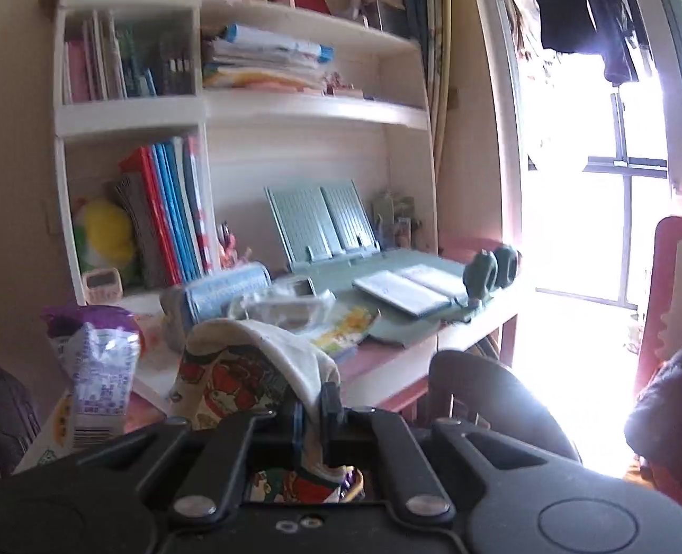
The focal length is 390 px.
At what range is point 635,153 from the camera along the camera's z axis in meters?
1.943

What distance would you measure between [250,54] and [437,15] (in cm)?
73.2

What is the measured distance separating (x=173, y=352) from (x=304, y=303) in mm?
220

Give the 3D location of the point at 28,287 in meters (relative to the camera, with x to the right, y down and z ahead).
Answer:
(-0.685, 0.012, 0.677)

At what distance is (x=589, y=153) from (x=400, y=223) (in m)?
1.802

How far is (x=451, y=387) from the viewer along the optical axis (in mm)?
530

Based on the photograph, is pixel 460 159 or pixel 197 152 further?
pixel 460 159

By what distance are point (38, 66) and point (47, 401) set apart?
79.6cm

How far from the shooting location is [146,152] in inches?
25.04

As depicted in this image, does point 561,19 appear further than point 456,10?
Yes

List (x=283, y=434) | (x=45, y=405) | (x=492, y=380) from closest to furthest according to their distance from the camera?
(x=283, y=434) < (x=492, y=380) < (x=45, y=405)

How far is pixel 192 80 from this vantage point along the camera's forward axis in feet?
2.297

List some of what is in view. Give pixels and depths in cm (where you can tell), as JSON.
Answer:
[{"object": "cluttered desk", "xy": [390, 348], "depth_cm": 62.9}, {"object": "open notebook", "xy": [406, 288], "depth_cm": 78.2}, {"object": "snack wrapper", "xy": [96, 380]}, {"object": "bright window", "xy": [597, 153]}, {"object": "white bookshelf", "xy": [131, 116], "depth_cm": 61.1}]

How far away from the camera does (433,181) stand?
1274 mm

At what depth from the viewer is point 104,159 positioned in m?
0.725

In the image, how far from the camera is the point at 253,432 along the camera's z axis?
0.086 m

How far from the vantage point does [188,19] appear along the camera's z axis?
0.666m

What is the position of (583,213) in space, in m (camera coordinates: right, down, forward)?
(1.639, -0.447, 2.290)
